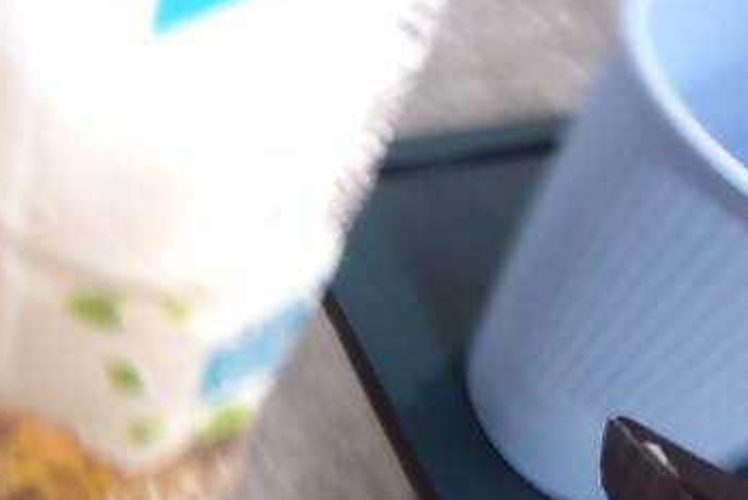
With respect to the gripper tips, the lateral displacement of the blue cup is 8 centimeters right.
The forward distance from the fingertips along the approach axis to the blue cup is 4 centimeters.
